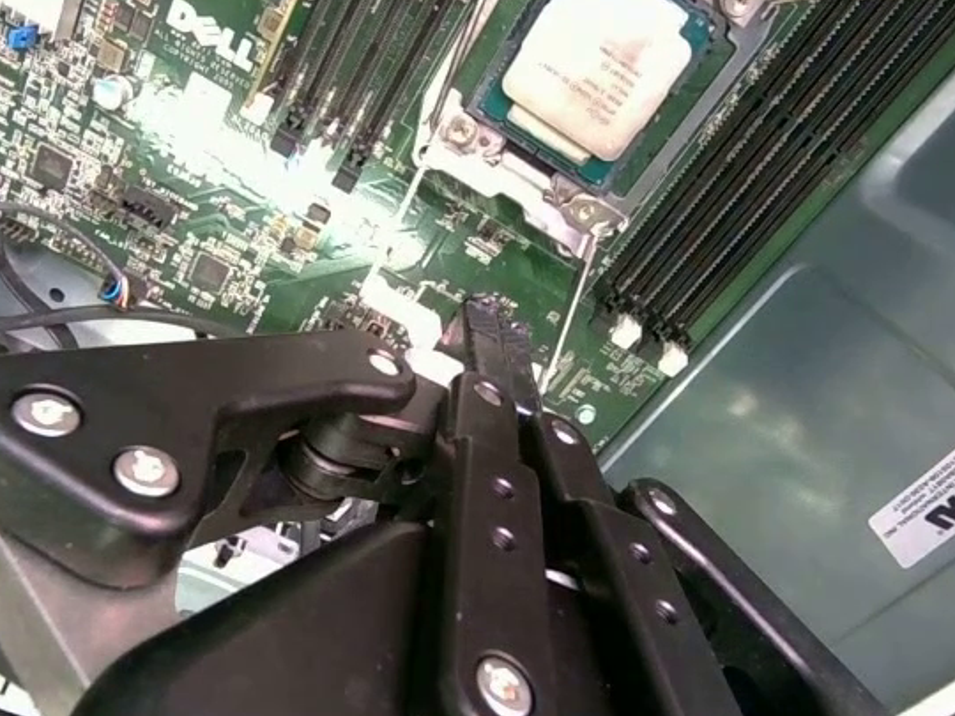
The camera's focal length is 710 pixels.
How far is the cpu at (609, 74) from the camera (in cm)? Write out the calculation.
Physical size: about 4.4 cm
Opposite edges: (534, 21), (658, 109)
Size in the image = sqrt((658 - 534)^2 + (109 - 21)^2) = 152 px
Depth = focal length * physical size / size in the image = 710 * 4.4 / 152 = 20.6 cm
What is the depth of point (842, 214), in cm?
21.9
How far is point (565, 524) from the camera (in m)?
0.103
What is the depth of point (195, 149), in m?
0.222
